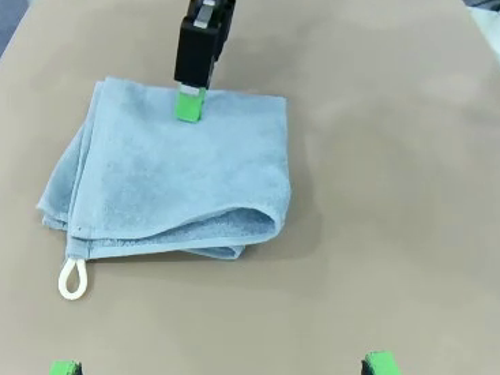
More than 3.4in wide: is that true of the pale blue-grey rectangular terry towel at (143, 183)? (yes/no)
Yes.
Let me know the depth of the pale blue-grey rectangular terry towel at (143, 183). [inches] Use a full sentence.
From the lens, the pale blue-grey rectangular terry towel at (143, 183) is about 15.8in away.
